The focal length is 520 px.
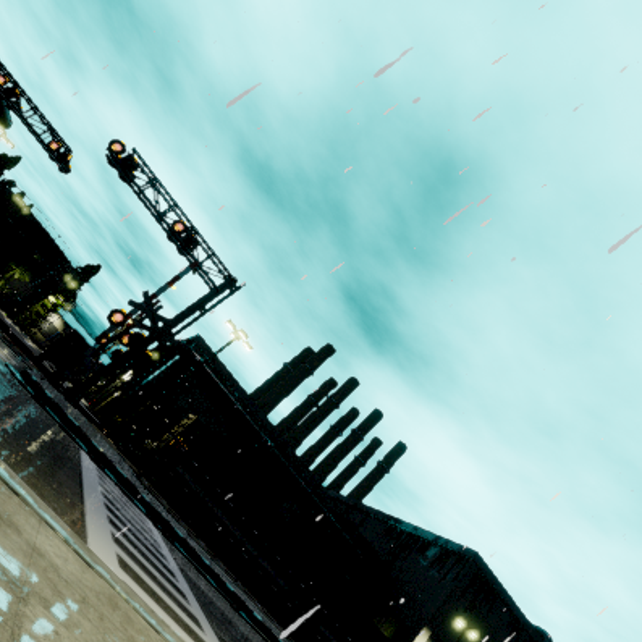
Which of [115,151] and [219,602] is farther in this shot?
[115,151]

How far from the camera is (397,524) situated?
2241 inches

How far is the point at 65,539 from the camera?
3395mm

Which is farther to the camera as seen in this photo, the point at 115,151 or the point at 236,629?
the point at 115,151

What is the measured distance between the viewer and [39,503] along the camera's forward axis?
3.51 meters

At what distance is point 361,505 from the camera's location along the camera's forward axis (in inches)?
2565

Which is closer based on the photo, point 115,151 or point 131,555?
point 131,555

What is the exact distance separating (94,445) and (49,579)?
12585 mm

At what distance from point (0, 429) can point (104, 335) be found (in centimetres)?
1632

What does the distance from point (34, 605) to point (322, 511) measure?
50.8m

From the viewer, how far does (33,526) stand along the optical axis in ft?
10.1

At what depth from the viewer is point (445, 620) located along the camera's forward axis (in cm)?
4448

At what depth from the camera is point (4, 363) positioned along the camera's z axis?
14430 millimetres

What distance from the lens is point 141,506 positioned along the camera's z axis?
47.2ft

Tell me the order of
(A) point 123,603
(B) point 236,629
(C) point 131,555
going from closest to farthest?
1. (A) point 123,603
2. (C) point 131,555
3. (B) point 236,629

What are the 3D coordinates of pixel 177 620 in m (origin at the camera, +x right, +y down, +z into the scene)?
(-1.67, 3.59, 6.32)

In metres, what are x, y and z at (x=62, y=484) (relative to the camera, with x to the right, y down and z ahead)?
(-3.31, 2.15, 7.10)

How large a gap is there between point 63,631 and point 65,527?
1.51 meters

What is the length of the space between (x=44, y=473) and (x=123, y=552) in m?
1.43

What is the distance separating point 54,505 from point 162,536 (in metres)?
8.98

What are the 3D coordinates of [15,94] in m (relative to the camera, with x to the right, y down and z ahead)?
(-16.61, -12.44, 31.01)

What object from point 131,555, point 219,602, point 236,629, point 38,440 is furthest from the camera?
point 219,602

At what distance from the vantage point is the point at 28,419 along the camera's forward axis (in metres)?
9.42
